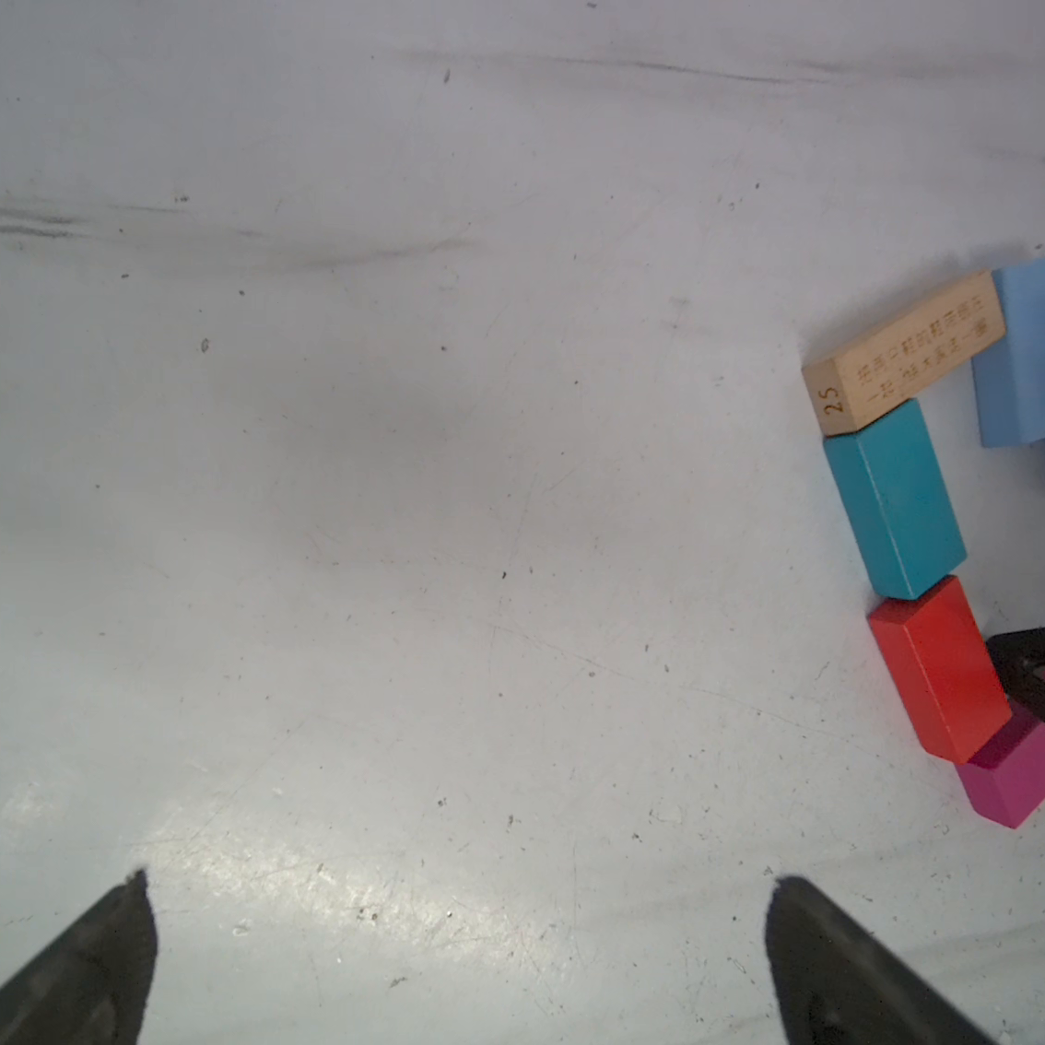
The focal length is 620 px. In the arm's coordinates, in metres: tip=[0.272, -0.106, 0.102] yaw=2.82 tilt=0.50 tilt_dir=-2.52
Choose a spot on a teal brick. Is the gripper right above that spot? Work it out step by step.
Teal brick: pixel (884, 458)
Where the gripper would land: (338, 718)
Error right in the image ≈ 0.181 m
Error up in the image ≈ 0.071 m
Image right, in the arm's axes = (cos(yaw), sin(yaw)) = (cos(2.82), sin(2.82)) = (-0.949, 0.316)
Image up, in the arm's axes = (-sin(yaw), cos(yaw)) = (-0.316, -0.949)
Move = error right × image right + error up × image up = 0.181 × (-0.949, 0.316) + 0.071 × (-0.316, -0.949) = (-0.194, -0.010) m
New position = tip + move = (0.272, -0.106) + (-0.194, -0.010) = (0.078, -0.116) m
Distance to move = √((-0.194)² + (-0.010)²) = 0.194 m
Lined up (within 0.02 m)? 0.194 ≥ 0.02, so no
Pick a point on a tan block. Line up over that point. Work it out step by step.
Tan block: pixel (933, 339)
Where the gripper would land: (338, 718)
Error right in the image ≈ 0.200 m
Error up in the image ≈ 0.109 m
Image right, in the arm's axes = (cos(yaw), sin(yaw)) = (cos(2.82), sin(2.82)) = (-0.949, 0.316)
Image up, in the arm's axes = (-sin(yaw), cos(yaw)) = (-0.316, -0.949)
Move = error right × image right + error up × image up = 0.200 × (-0.949, 0.316) + 0.109 × (-0.316, -0.949) = (-0.224, -0.040) m
New position = tip + move = (0.272, -0.106) + (-0.224, -0.040) = (0.048, -0.146) m
Distance to move = √((-0.224)² + (-0.040)²) = 0.228 m
Lined up to begin with (within 0.02 m)? 0.228 ≥ 0.02, so no
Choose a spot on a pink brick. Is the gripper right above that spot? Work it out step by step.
Pink brick: pixel (1025, 762)
Where the gripper would land: (338, 718)
Error right in the image ≈ 0.252 m
Error up in the image ≈ -0.034 m
Image right, in the arm's axes = (cos(yaw), sin(yaw)) = (cos(2.82), sin(2.82)) = (-0.949, 0.316)
Image up, in the arm's axes = (-sin(yaw), cos(yaw)) = (-0.316, -0.949)
Move = error right × image right + error up × image up = 0.252 × (-0.949, 0.316) + (-0.034) × (-0.316, -0.949) = (-0.228, 0.112) m
New position = tip + move = (0.272, -0.106) + (-0.228, 0.112) = (0.044, 0.006) m
Distance to move = √((-0.228)² + 0.112²) = 0.254 m
Lined up (within 0.02 m)? 0.254 ≥ 0.02, so no
